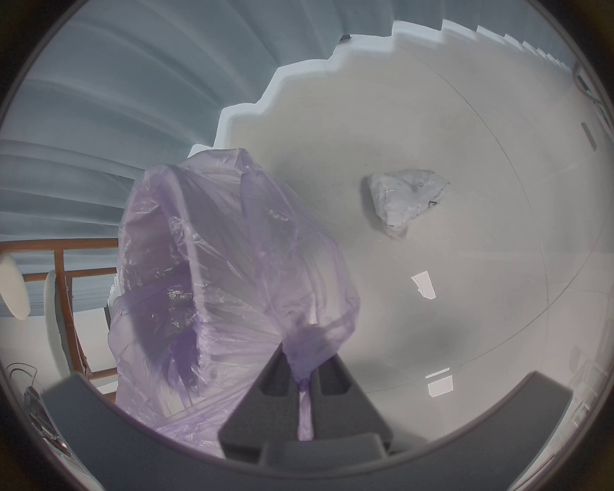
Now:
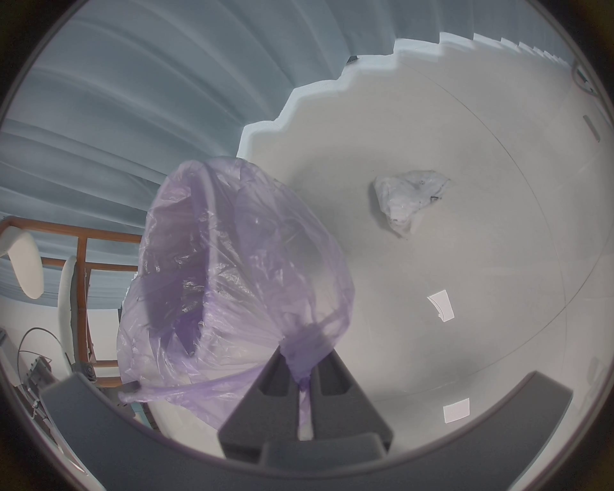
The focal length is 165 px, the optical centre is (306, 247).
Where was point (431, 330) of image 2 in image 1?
[420, 328]
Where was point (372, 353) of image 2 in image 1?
[364, 350]
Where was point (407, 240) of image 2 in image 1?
[401, 242]
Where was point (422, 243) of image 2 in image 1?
[415, 244]
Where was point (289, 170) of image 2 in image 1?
[273, 160]
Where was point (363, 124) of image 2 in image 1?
[356, 110]
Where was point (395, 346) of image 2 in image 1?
[385, 343]
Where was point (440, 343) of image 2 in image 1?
[428, 339]
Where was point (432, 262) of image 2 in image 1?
[424, 264]
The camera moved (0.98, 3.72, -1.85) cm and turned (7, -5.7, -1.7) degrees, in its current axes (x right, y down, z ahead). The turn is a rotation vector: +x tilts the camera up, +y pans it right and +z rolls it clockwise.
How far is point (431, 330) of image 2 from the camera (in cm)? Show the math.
Match in image 1: (420, 328)
Lens distortion: too large to triangulate
Estimated depth ≈ 21.3 cm
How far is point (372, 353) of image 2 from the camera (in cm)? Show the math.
Match in image 1: (364, 350)
Lens distortion: too large to triangulate
Estimated depth ≈ 25.0 cm
